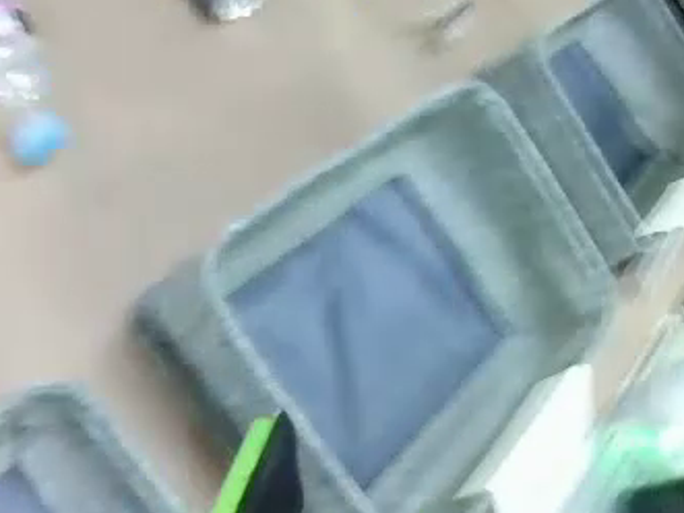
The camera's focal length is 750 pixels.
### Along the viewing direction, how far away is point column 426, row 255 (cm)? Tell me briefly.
The z-distance from the camera to point column 426, row 255 is 58.9 cm.

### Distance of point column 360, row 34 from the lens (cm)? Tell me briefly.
In camera coordinates, point column 360, row 34 has a depth of 65.7 cm.

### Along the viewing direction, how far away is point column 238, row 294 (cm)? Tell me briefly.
From the viewpoint of this photo, point column 238, row 294 is 49.7 cm away.

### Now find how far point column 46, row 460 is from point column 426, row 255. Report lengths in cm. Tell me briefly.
Straight-line distance, point column 426, row 255 to point column 46, row 460: 33.1 cm.

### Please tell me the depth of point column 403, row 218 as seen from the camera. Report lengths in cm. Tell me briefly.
Point column 403, row 218 has a depth from the camera of 58.9 cm.

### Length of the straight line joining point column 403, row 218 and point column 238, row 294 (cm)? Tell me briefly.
Measured point to point, point column 403, row 218 and point column 238, row 294 are 15.9 cm apart.

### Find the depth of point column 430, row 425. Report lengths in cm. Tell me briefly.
The distance from the camera to point column 430, row 425 is 53.1 cm.

